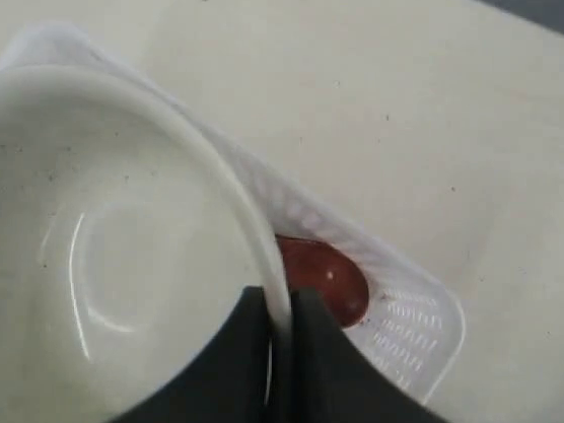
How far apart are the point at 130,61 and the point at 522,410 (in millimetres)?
295

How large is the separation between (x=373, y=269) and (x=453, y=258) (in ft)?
0.148

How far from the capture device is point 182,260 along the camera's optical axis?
15.1cm

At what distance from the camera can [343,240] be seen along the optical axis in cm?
28.5

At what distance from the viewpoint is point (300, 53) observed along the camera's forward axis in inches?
11.49

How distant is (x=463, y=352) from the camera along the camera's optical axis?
283 millimetres

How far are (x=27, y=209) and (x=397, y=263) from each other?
0.649ft

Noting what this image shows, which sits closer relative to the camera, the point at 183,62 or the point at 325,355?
the point at 325,355

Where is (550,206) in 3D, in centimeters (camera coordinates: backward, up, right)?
(-28.7, 0.3, 15.0)

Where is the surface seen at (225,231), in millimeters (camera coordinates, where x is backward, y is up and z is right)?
(-144, -6, -16)

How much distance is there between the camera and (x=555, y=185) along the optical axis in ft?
0.945

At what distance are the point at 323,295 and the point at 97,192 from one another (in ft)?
0.482

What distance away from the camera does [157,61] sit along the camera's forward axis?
0.292 meters

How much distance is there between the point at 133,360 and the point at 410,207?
18.3 centimetres

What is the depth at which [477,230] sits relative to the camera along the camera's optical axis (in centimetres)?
28.7

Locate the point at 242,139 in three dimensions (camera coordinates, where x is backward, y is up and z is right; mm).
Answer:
(-290, 42, -23)

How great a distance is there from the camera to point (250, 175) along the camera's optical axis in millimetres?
289

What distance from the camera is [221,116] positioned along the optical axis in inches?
11.43

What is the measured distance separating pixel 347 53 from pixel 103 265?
197 mm

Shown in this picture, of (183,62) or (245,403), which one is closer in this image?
(245,403)

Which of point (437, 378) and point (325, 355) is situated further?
point (437, 378)
